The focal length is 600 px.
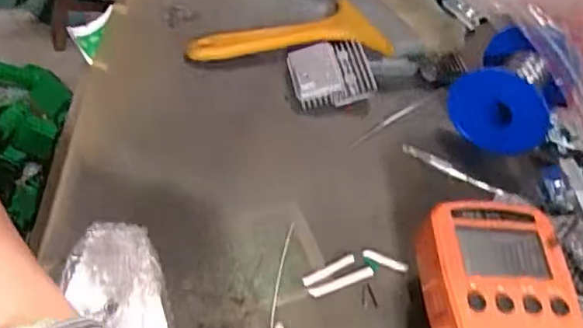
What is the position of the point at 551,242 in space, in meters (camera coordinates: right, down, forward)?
(0.132, 0.040, 0.314)

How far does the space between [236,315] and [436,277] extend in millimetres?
109

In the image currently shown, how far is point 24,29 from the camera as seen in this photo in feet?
4.48

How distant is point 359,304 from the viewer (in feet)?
1.14

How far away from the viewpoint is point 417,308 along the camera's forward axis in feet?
1.15

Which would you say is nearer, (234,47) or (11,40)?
(234,47)

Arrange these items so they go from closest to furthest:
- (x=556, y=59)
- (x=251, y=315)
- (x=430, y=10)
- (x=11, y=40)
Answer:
1. (x=251, y=315)
2. (x=556, y=59)
3. (x=430, y=10)
4. (x=11, y=40)

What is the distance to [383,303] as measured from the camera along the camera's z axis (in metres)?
0.35

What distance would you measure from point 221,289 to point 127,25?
0.22 meters

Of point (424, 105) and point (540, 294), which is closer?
point (540, 294)

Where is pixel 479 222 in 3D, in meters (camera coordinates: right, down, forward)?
(0.097, 0.031, 0.319)

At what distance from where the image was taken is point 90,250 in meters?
0.31

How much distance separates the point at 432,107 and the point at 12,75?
86.0cm

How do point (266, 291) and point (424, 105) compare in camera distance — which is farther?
point (424, 105)

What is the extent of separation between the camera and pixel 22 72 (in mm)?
1047

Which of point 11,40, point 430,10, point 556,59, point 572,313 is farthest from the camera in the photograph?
point 11,40

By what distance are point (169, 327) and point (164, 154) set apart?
12.1cm

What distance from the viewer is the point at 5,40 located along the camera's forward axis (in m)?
1.36

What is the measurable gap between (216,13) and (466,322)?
33.3cm

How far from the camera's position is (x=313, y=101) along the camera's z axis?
424 millimetres

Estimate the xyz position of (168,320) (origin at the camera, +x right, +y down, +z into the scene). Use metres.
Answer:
(-0.064, 0.081, 0.305)

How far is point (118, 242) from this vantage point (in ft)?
1.03

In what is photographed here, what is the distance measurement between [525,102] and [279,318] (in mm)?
212
